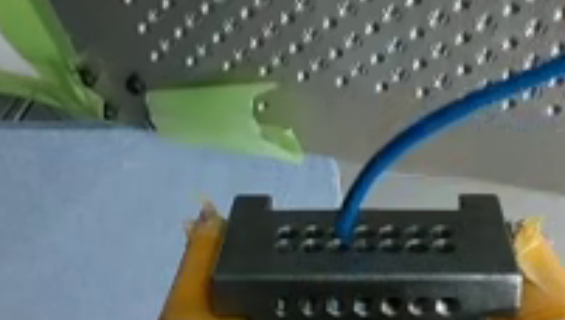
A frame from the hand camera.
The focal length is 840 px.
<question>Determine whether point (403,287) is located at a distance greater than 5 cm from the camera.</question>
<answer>yes</answer>
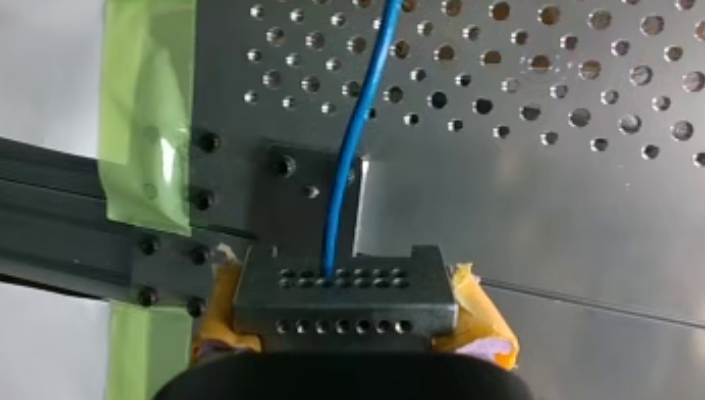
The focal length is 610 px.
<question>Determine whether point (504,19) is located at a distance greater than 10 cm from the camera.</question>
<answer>yes</answer>
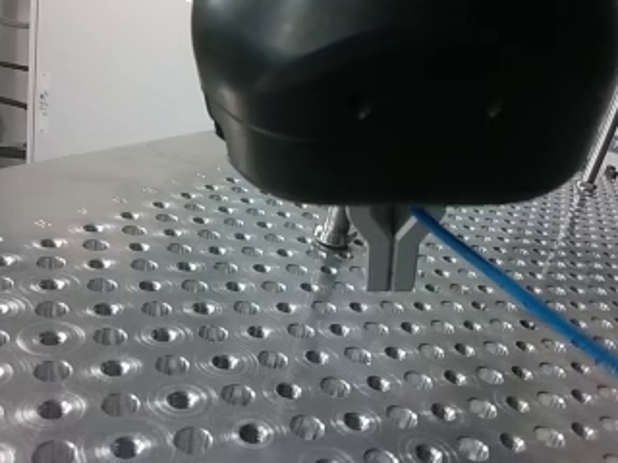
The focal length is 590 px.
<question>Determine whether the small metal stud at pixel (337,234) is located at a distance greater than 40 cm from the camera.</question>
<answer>no</answer>
